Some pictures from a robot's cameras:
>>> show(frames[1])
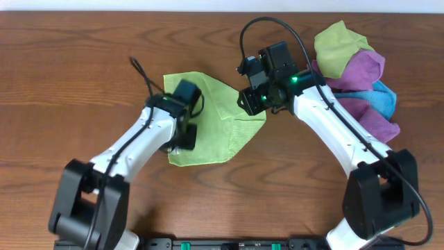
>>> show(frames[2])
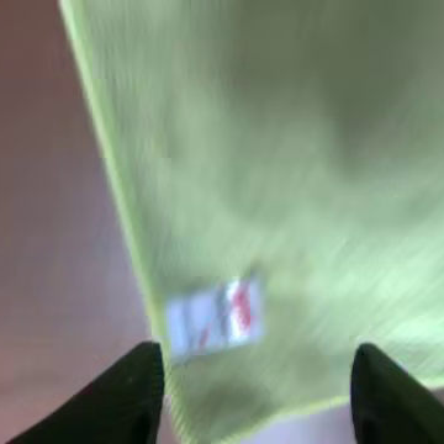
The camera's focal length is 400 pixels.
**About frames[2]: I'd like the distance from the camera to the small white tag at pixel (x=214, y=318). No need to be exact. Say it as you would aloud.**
sixteen centimetres

